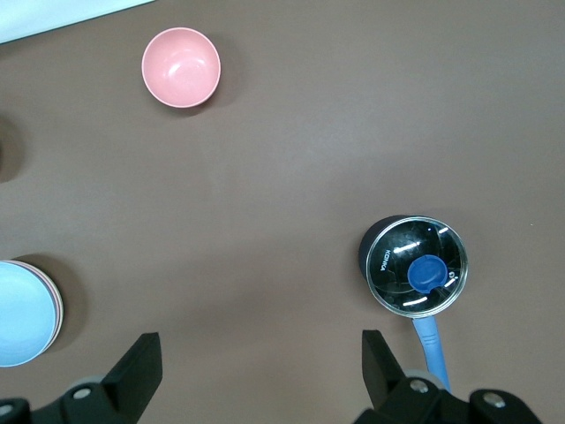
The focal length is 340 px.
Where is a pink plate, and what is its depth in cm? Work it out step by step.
Position in the image: (181, 66)
Opposite edges: (181, 27), (181, 107)
Apparent size = 107 - 27 = 80 px
Real size ≈ 13.5 cm
Depth = focal length * real size / apparent size = 340 * 13.5 / 80 = 57.4 cm
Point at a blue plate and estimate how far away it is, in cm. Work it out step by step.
Position in the image: (28, 313)
Opposite edges: (28, 270), (28, 360)
Apparent size = 360 - 270 = 90 px
Real size ≈ 16.6 cm
Depth = focal length * real size / apparent size = 340 * 16.6 / 90 = 62.7 cm
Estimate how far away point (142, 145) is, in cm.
64.3
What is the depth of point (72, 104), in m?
0.638
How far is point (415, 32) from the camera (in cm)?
61.7
